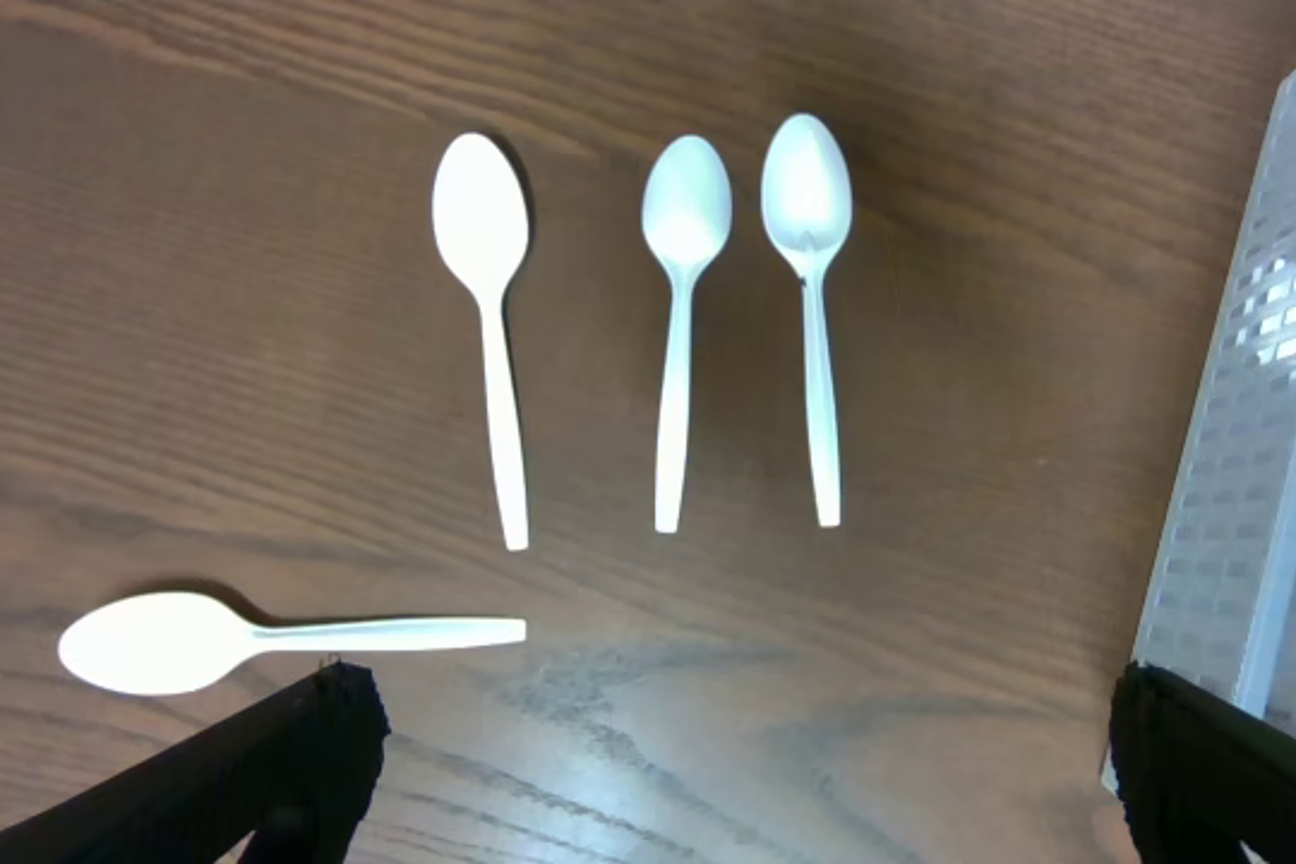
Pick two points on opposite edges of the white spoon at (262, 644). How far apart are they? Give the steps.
Actual size ~ 16.8 cm
Opposite edges: (61, 644), (500, 644)
Apparent size = 500 - 61 = 439 px
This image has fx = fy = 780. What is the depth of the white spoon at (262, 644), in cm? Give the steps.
Distance = focal length * actual size / apparent size = 780 * 16.8 / 439 = 29.8 cm
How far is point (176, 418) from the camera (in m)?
0.32
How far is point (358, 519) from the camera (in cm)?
31.2
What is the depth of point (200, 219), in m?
0.33
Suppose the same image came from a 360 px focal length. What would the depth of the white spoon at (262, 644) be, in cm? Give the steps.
Distance = focal length * actual size / apparent size = 360 * 16.8 / 439 = 13.8 cm
